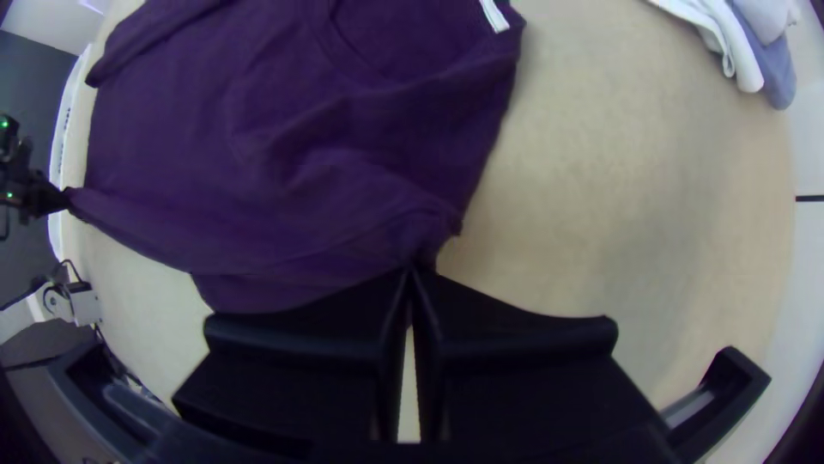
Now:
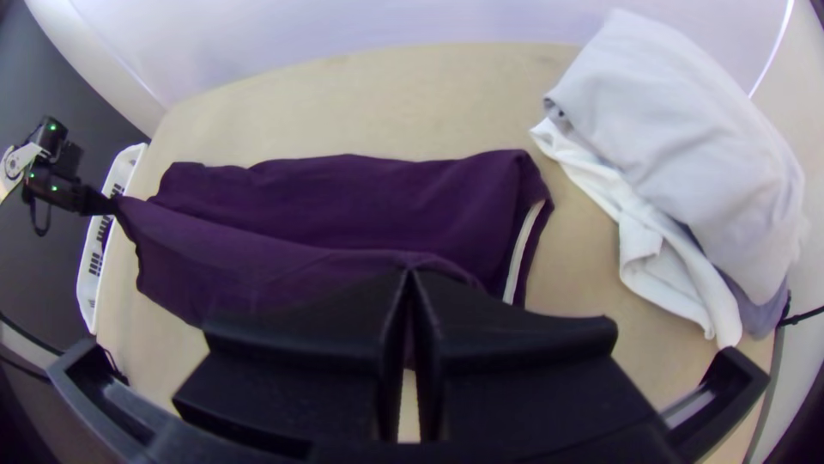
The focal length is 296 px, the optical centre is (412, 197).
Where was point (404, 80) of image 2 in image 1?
out of view
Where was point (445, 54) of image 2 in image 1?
out of view
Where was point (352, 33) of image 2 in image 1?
out of view
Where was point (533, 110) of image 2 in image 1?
out of view
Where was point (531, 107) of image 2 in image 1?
out of view
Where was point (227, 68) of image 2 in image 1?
out of view
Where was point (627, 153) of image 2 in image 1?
out of view
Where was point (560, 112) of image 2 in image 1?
out of view
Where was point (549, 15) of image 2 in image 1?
out of view
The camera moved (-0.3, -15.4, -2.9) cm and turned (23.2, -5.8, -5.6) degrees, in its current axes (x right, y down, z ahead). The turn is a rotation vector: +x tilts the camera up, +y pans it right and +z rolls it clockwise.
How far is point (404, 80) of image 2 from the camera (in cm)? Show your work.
In image 1: out of view, so can't triangulate
Depth ≈ 35.8 cm
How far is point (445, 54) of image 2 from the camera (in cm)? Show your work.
In image 1: out of view, so can't triangulate
Depth ≈ 36.4 cm
